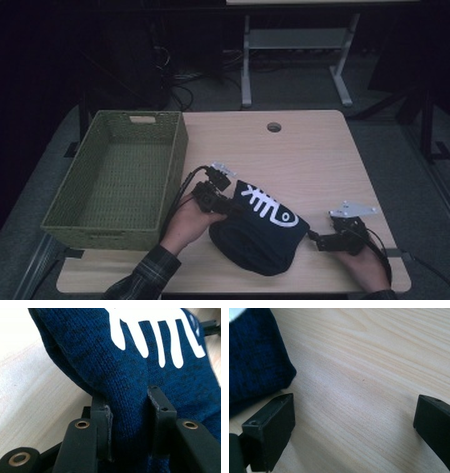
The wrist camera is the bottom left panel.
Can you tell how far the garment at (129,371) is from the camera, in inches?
3.4 inches
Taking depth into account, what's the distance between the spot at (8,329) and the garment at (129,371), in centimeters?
15.3 centimeters
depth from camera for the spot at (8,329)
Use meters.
0.174 meters
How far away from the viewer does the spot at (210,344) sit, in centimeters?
26.8 centimeters
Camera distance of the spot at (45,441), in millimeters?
159 millimeters
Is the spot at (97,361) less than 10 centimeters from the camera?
yes
